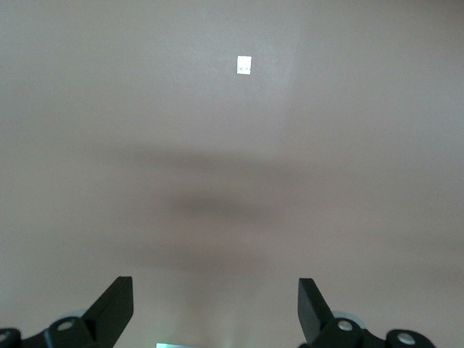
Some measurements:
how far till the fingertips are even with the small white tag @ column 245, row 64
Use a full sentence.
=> The small white tag @ column 245, row 64 lies ahead of the gripper tips, along the gripper axis, by 36.4 cm.
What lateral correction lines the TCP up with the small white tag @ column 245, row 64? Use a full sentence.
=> Measured sideways from the fingers, the position of the small white tag @ column 245, row 64 is 3.0 cm to the right.
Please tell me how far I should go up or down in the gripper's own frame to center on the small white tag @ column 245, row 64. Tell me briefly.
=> The gripper should go 23.5 cm up.
